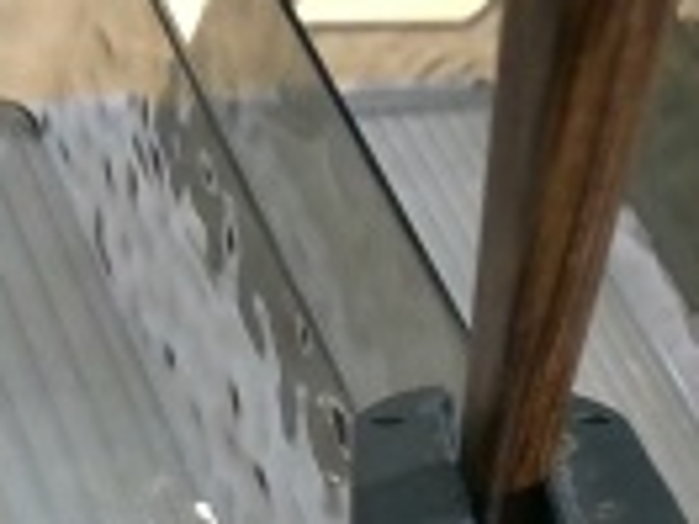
How far is the spot at pixel (x=452, y=113) beyond the spot at pixel (x=145, y=182) as seen from the camera in centimetres? 13.7 cm
Is the dark wooden chopstick at (x=585, y=87) more distant from the camera than 10 cm? Return a boolean. False
Estimate the real-world distance between the dark wooden chopstick at (x=585, y=87) and the spot at pixel (x=113, y=362). I need it in centimetres. 25.5 cm
60 cm: is the spot at pixel (x=140, y=82) farther than that from the camera? Return a boolean. False
